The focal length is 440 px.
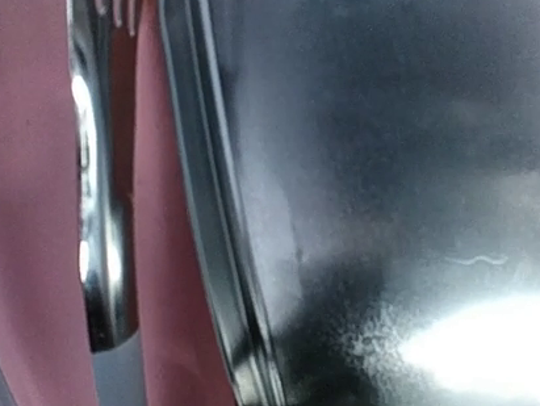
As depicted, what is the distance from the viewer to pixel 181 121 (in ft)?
0.305

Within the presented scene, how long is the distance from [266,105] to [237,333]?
2.01 inches

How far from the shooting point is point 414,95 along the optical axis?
0.091 meters

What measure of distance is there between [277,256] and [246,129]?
0.028m

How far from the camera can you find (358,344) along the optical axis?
0.318 feet

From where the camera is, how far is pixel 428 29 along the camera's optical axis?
0.091m

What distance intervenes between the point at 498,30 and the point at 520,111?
0.020m

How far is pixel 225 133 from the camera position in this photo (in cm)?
9.4

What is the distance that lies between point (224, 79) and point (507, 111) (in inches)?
2.55

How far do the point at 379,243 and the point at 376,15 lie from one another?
51 mm

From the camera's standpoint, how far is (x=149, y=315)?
0.099 meters

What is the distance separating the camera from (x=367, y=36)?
92 millimetres

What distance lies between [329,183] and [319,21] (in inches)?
1.43

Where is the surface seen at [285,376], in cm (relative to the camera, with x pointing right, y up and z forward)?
(0.3, -4.1, 9.9)

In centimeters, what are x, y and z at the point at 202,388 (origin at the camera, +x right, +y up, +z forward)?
(-1.7, -4.5, 10.1)

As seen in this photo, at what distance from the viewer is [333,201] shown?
0.094 m

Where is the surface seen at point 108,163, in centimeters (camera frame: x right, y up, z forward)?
(-2.8, 0.7, 7.2)

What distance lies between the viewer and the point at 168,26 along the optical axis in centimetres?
9.1
